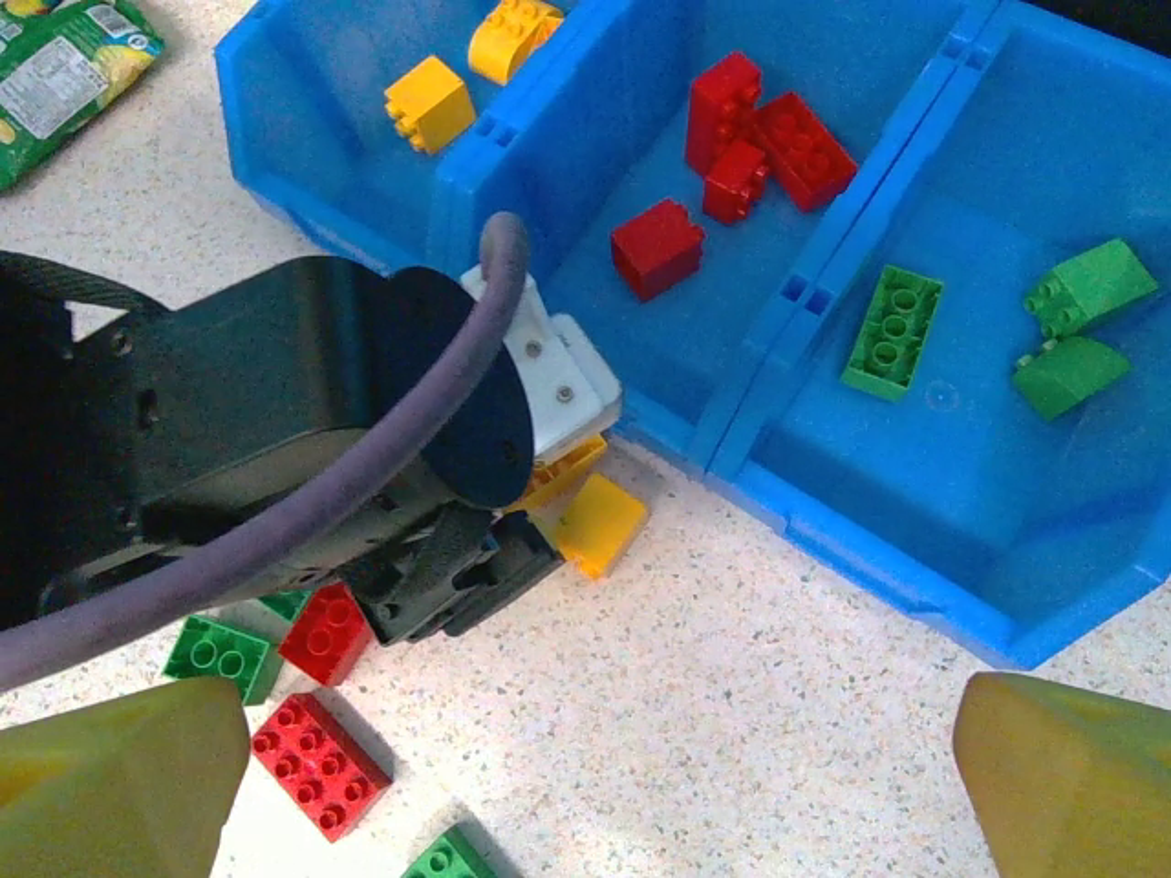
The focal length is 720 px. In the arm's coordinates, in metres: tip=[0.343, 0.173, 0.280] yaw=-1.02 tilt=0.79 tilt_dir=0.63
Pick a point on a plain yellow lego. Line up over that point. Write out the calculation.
Plain yellow lego: pixel (429, 101)
Spot straight below the gripper: (640, 694)
Offset right in the picture ≈ -0.115 m
Offset up in the picture ≈ 0.331 m
Picture right, in the arm's axes = (cos(yaw), sin(yaw)) = (cos(-1.02), sin(-1.02)) = (0.523, -0.852)
Picture up, in the arm's axes = (-sin(yaw), cos(yaw)) = (0.852, 0.523)
Move = offset right × picture right + offset up × picture up = -0.115 × (0.523, -0.852) + 0.331 × (0.852, 0.523) = (0.222, 0.271) m
Target = tip + move = (0.343, 0.173) + (0.222, 0.271) = (0.565, 0.444) m
Distance to move = √(0.222² + 0.271²) = 0.350 m
Lined up already (within 0.02 m)? 0.350 ≥ 0.02, so no
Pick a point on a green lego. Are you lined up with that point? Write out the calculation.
Green lego: pixel (891, 337)
Spot straight below the gripper: (640, 694)
Offset right in the picture ≈ 0.132 m
Offset up in the picture ≈ 0.169 m
Picture right, in the arm's axes = (cos(yaw), sin(yaw)) = (cos(-1.02), sin(-1.02)) = (0.523, -0.852)
Picture up, in the arm's axes = (-sin(yaw), cos(yaw)) = (0.852, 0.523)
Move = offset right × picture right + offset up × picture up = 0.132 × (0.523, -0.852) + 0.169 × (0.852, 0.523) = (0.213, -0.024) m
Target = tip + move = (0.343, 0.173) + (0.213, -0.024) = (0.556, 0.149) m
Distance to move = √(0.213² + (-0.024)²) = 0.214 m
Lined up (within 0.02 m)? 0.214 ≥ 0.02, so no
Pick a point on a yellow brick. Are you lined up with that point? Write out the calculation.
Yellow brick: pixel (604, 520)
Spot straight below the gripper: (640, 694)
Offset right in the picture ≈ -0.014 m
Offset up in the picture ≈ 0.079 m
Picture right, in the arm's axes = (cos(yaw), sin(yaw)) = (cos(-1.02), sin(-1.02)) = (0.523, -0.852)
Picture up, in the arm's axes = (-sin(yaw), cos(yaw)) = (0.852, 0.523)
Move = offset right × picture right + offset up × picture up = -0.014 × (0.523, -0.852) + 0.079 × (0.852, 0.523) = (0.060, 0.053) m
Target = tip + move = (0.343, 0.173) + (0.060, 0.053) = (0.403, 0.226) m
Distance to move = √(0.060² + 0.053²) = 0.080 m
Lined up (within 0.02 m)? 0.080 ≥ 0.02, so no
